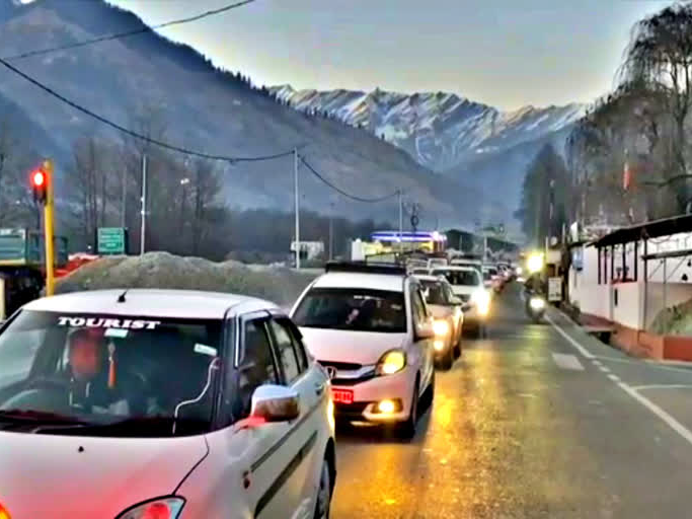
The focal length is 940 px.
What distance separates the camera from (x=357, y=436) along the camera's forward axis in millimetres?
10219

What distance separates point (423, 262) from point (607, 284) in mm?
8792

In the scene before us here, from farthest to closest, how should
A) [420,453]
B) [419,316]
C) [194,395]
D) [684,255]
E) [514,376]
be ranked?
[684,255] > [514,376] > [419,316] > [420,453] > [194,395]

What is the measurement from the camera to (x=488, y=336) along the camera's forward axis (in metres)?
27.5

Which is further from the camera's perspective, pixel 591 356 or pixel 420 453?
pixel 591 356

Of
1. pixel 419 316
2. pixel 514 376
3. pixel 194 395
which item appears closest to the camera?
pixel 194 395

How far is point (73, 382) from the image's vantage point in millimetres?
4847

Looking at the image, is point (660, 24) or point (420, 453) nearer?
point (420, 453)

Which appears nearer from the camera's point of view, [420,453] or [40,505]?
[40,505]

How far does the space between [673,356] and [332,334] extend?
15.5 metres

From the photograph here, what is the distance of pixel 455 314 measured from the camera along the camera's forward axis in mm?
19579

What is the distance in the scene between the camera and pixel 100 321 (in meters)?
4.93

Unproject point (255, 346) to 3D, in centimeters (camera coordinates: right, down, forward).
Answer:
(-51, 49, 527)

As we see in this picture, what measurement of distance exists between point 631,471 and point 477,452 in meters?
1.54

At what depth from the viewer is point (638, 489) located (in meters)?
8.04

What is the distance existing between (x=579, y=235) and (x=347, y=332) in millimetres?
57181

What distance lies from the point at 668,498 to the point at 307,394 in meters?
3.66

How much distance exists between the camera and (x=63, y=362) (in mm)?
5007

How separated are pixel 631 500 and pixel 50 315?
4980 millimetres

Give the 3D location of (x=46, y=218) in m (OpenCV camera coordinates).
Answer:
(-5.23, -0.71, 16.29)

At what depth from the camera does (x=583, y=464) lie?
9056mm

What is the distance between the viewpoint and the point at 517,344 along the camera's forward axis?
24815mm

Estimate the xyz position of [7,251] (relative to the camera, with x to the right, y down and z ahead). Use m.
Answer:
(-14.16, -0.32, 39.12)
